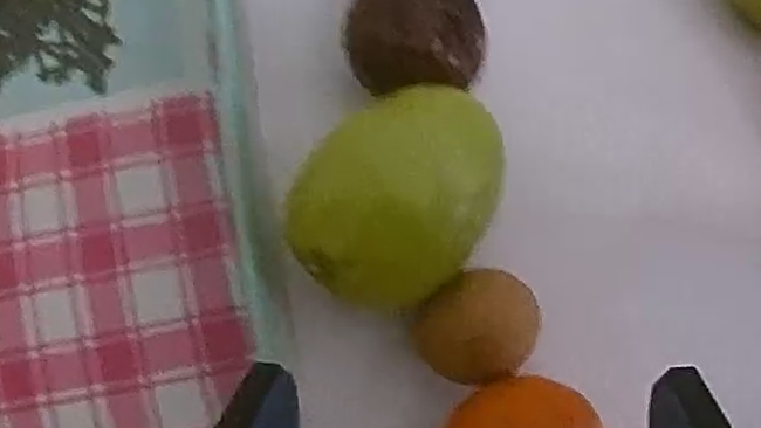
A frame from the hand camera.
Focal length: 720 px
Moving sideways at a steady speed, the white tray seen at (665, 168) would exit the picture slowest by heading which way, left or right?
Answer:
Left
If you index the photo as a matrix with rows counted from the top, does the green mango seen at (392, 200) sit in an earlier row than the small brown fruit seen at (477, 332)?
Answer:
Yes
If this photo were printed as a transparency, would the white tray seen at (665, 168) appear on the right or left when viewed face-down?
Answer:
Left
